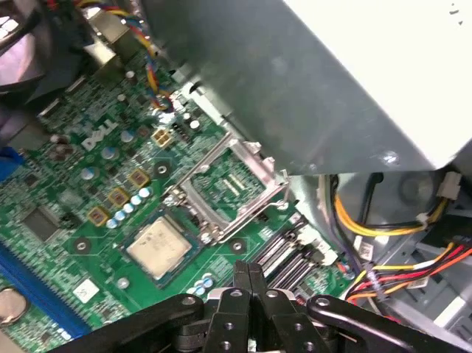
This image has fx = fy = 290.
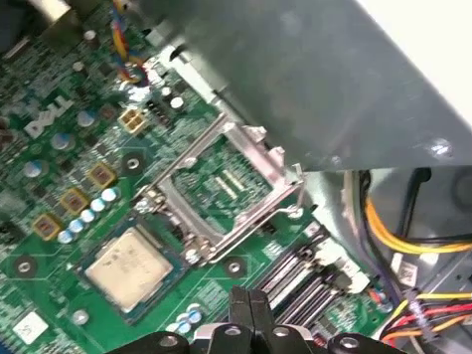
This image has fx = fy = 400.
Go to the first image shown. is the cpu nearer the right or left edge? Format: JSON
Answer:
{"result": "left"}
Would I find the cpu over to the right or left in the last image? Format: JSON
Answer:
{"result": "left"}
